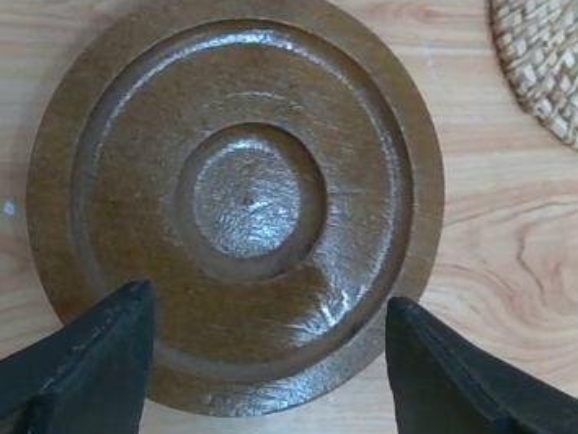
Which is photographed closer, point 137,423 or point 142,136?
point 137,423

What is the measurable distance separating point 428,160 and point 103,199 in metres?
0.089

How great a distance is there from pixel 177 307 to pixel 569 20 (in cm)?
14.7

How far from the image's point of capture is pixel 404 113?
175mm

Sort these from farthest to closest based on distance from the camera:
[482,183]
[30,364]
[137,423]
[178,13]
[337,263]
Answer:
[482,183] > [337,263] > [178,13] > [137,423] > [30,364]

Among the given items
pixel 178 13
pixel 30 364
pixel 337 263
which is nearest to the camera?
pixel 30 364

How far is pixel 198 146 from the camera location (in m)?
0.157

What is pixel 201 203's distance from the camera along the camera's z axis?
159mm

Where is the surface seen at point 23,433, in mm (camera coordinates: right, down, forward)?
(-30, 25, 72)

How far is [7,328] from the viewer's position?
0.151 m

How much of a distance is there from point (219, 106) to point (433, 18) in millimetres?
72

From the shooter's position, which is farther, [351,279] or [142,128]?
[351,279]

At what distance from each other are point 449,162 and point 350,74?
1.75 inches

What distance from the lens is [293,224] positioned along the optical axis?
168 mm

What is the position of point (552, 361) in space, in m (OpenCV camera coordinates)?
(0.087, 0.048, 0.213)

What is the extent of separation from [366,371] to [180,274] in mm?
66

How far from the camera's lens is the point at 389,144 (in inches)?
6.90

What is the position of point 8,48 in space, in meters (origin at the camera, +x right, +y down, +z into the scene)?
(-0.065, -0.039, 0.147)

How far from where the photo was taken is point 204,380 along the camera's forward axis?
0.161m

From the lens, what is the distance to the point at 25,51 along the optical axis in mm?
148

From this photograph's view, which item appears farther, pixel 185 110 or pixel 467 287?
pixel 467 287

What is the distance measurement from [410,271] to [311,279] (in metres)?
0.029

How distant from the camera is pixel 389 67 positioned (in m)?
0.172
